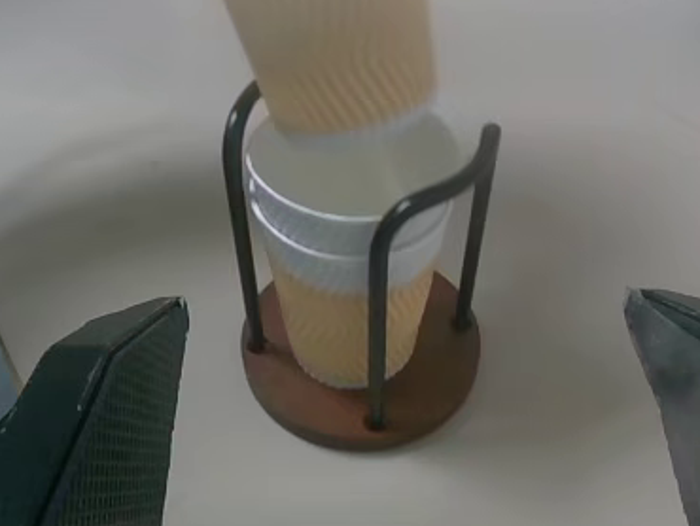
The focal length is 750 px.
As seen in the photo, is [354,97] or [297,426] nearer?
[354,97]

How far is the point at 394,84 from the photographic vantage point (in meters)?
0.219

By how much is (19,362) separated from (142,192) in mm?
118

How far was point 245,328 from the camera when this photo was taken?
333 mm

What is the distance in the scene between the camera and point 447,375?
31.8 cm

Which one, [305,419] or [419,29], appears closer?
[419,29]

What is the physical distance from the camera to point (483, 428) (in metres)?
0.309

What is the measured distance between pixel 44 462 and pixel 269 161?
185 mm

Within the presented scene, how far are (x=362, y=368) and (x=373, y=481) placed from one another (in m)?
0.045

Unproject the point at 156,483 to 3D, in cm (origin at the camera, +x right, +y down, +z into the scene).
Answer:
(-2.2, 2.5, 8.6)

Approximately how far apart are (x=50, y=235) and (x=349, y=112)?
231 millimetres

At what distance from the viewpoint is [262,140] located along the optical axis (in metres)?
0.244

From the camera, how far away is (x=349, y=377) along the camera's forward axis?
302mm

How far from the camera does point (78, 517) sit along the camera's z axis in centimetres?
6.4

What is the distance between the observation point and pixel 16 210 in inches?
15.76

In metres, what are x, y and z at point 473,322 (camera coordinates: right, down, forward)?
(0.055, 0.027, 0.336)

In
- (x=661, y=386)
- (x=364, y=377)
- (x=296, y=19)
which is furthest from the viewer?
(x=364, y=377)

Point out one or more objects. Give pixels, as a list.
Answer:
- wire cup holder [366, 407]
